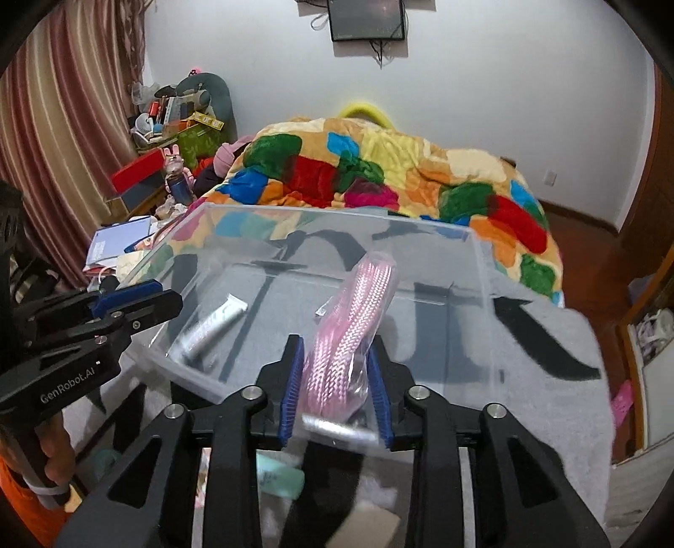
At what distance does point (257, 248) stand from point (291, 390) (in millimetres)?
194

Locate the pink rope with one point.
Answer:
(349, 332)

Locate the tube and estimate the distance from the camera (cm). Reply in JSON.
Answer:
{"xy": [215, 322], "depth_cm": 20.9}

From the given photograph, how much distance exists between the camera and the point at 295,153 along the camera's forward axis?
0.601m

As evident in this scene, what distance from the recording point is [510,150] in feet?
3.912

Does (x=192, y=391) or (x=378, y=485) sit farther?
(x=192, y=391)

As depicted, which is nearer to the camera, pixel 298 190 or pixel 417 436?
pixel 417 436

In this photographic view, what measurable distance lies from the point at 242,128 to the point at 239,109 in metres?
0.150

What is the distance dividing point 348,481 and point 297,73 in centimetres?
175.7

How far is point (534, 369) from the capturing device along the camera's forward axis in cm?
15.8

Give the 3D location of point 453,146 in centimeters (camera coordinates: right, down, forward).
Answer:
(75.7, -82.3, 132.5)

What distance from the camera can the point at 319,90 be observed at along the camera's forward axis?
127.3 centimetres

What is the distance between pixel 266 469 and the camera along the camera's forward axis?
4.76 inches

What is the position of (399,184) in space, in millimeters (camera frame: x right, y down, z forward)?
(184, -258, 656)

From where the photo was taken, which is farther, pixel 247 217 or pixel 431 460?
pixel 247 217

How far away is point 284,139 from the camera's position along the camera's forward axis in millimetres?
603

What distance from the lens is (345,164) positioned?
0.638m

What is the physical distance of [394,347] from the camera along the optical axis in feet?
0.635

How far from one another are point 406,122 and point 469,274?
4.989 feet
